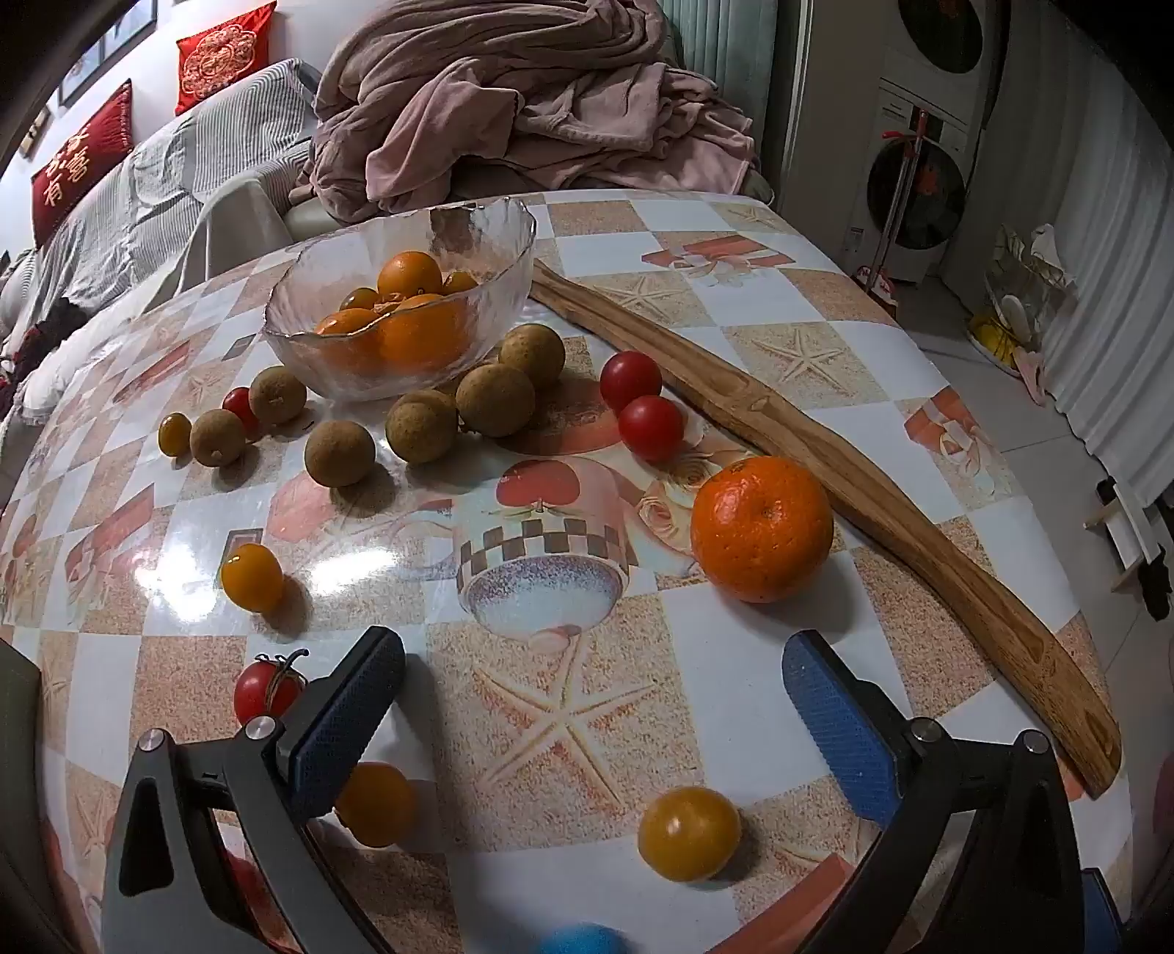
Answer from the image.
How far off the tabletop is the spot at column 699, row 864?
16 mm
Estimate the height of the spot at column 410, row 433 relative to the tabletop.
18 mm
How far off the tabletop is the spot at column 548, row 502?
0 mm
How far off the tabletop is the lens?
115 mm
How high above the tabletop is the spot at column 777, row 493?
31 mm
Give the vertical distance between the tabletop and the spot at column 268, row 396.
18 mm
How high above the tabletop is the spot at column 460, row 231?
34 mm
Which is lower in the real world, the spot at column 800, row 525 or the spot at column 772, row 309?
the spot at column 772, row 309
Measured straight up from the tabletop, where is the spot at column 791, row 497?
31 mm
